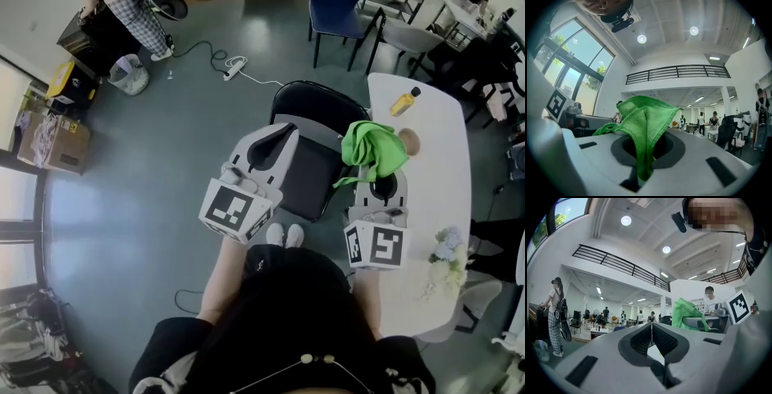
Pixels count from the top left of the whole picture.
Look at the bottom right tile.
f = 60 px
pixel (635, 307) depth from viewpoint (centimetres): 663
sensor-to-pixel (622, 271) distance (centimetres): 241
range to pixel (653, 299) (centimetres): 521
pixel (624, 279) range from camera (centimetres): 219
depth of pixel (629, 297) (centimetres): 485
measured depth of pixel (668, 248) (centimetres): 297
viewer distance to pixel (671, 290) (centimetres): 420
